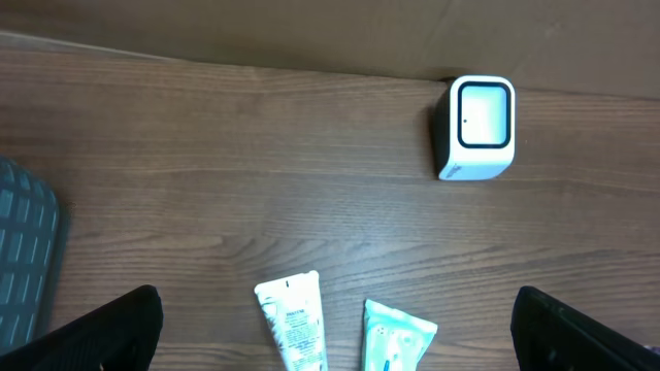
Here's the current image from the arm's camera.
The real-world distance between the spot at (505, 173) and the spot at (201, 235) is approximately 0.435 m.
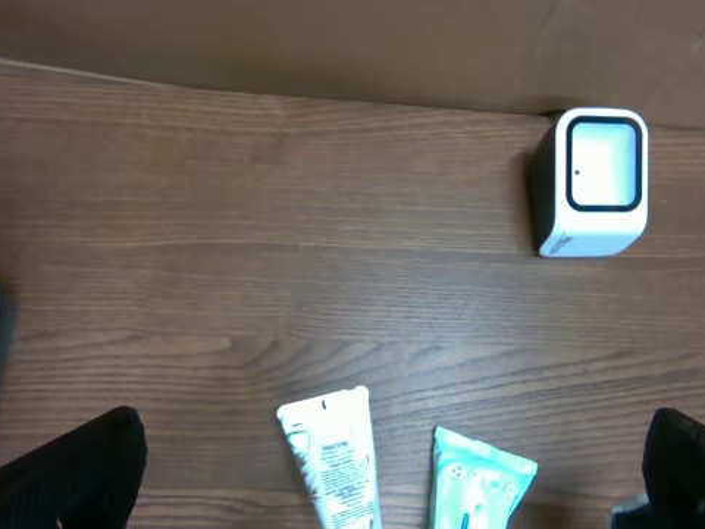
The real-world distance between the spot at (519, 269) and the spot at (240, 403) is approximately 0.287 m.
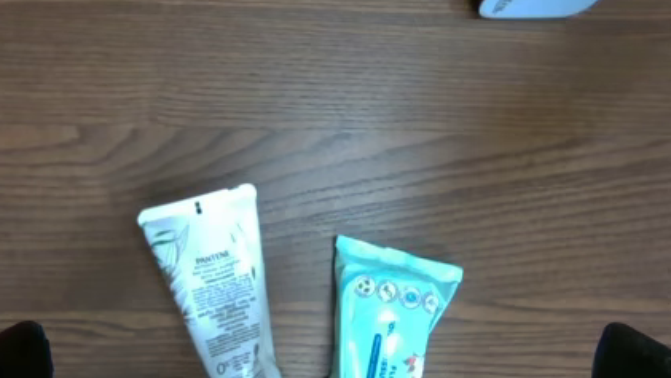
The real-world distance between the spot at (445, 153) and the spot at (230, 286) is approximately 0.183 m.
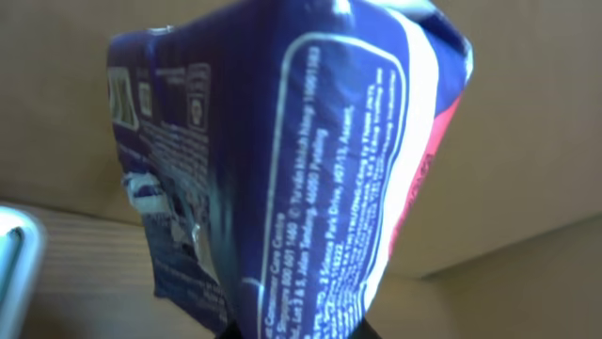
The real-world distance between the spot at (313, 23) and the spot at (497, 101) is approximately 0.277 m.
